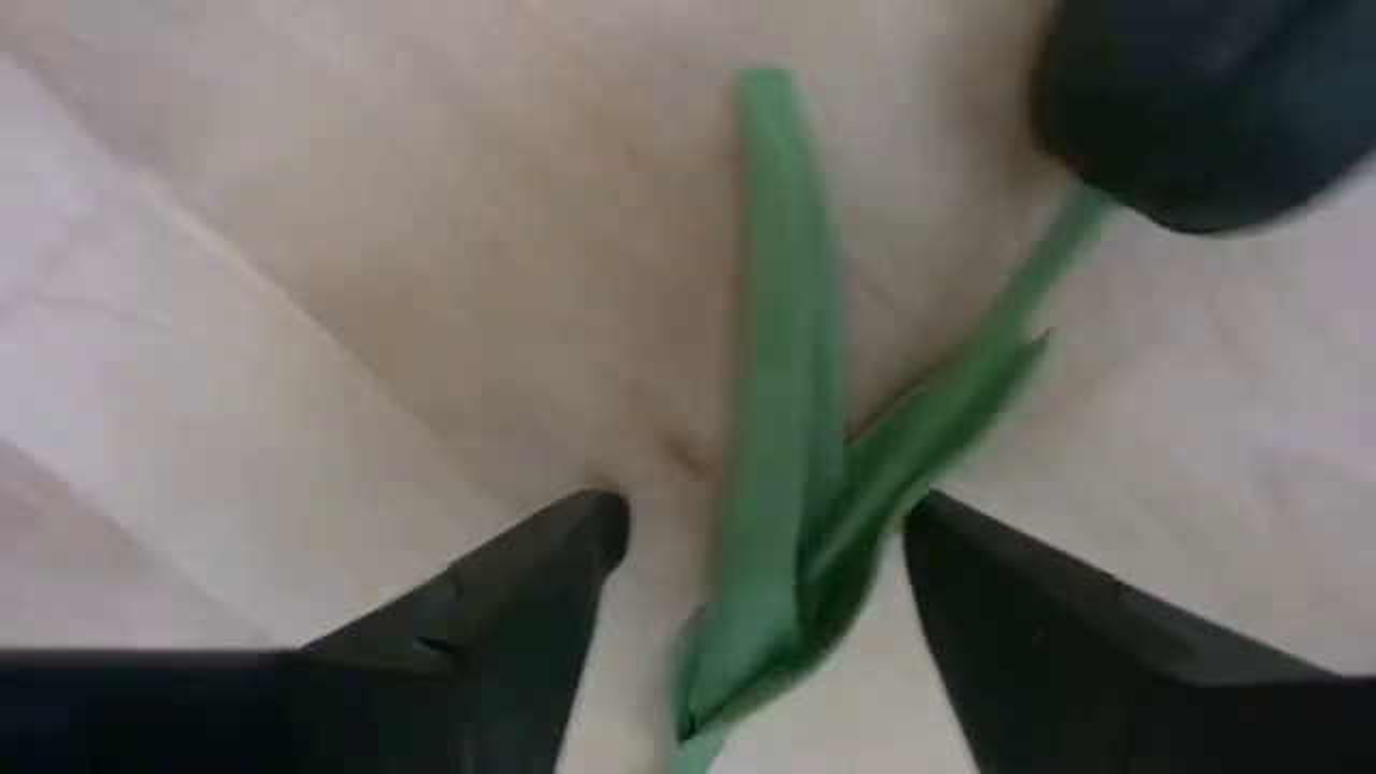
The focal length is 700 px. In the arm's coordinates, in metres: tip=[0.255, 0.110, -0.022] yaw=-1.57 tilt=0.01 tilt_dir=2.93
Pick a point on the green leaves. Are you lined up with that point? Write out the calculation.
Green leaves: pixel (807, 495)
Where the gripper would land: (757, 508)
Gap right in the picture ~ 0.005 m
Gap up in the picture ~ 0.010 m
Picture right, in the arm's axes = (cos(yaw), sin(yaw)) = (cos(-1.57), sin(-1.57)) = (0.001, -1.000)
Picture up, in the arm's axes = (-sin(yaw), cos(yaw)) = (1.000, 0.001)
Move = gap right * picture right + gap up * picture up = 0.005 * (0.001, -1.000) + 0.010 * (1.000, 0.001) = (0.010, -0.005) m
Goal = tip + move = (0.255, 0.110) + (0.010, -0.005) = (0.265, 0.105) m
Distance to move = sqrt(0.010**2 + (-0.005)**2) = 0.011 m
Lined up (within 0.02 m)? 0.011 < 0.02, so yes
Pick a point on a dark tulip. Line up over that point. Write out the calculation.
Dark tulip: pixel (1183, 97)
Where the gripper would land: (757, 508)
Gap right in the picture ~ 0.040 m
Gap up in the picture ~ 0.060 m
Picture right, in the arm's axes = (cos(yaw), sin(yaw)) = (cos(-1.57), sin(-1.57)) = (0.001, -1.000)
Picture up, in the arm's axes = (-sin(yaw), cos(yaw)) = (1.000, 0.001)
Move = gap right * picture right + gap up * picture up = 0.040 * (0.001, -1.000) + 0.060 * (1.000, 0.001) = (0.060, -0.040) m
Goal = tip + move = (0.255, 0.110) + (0.060, -0.040) = (0.315, 0.070) m
Distance to move = sqrt(0.060**2 + (-0.040)**2) = 0.072 m
Lined up to begin with (within 0.02 m)? 0.072 >= 0.02, so no
